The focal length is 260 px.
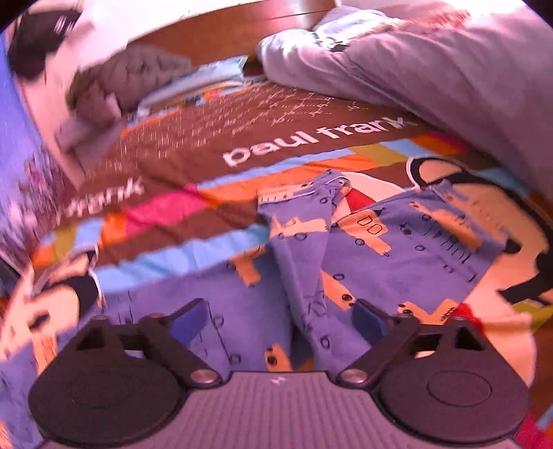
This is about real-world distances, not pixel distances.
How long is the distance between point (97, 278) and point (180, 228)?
135 millimetres

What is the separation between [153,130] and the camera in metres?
0.803

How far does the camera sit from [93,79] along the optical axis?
0.909 meters

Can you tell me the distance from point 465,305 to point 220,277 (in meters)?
0.225

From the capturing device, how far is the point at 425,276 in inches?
8.03

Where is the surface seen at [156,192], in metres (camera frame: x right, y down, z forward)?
(-0.221, -0.085, 0.419)

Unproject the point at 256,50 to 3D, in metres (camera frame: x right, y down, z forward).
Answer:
(-0.130, -1.095, 1.192)

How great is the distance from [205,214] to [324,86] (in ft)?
1.995

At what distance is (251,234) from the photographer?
11.42 inches

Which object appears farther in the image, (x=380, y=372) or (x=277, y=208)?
(x=277, y=208)

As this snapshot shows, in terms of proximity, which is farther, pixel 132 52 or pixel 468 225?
pixel 132 52

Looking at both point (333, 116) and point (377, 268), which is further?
point (333, 116)

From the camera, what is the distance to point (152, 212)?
14.64 inches

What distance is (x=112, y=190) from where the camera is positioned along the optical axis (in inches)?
18.51

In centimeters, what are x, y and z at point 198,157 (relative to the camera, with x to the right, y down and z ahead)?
(-16.8, -17.1, 49.9)

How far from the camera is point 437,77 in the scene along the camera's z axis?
0.320 metres

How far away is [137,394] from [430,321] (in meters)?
0.196

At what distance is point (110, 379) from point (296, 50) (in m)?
1.086

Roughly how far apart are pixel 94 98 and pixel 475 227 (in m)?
1.476

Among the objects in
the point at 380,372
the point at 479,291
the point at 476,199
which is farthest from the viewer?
the point at 476,199

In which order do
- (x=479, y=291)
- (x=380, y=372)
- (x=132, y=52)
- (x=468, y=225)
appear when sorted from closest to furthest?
(x=380, y=372) → (x=479, y=291) → (x=468, y=225) → (x=132, y=52)

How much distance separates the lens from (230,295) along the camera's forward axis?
22.1 cm

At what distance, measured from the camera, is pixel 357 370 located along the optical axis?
0.200ft
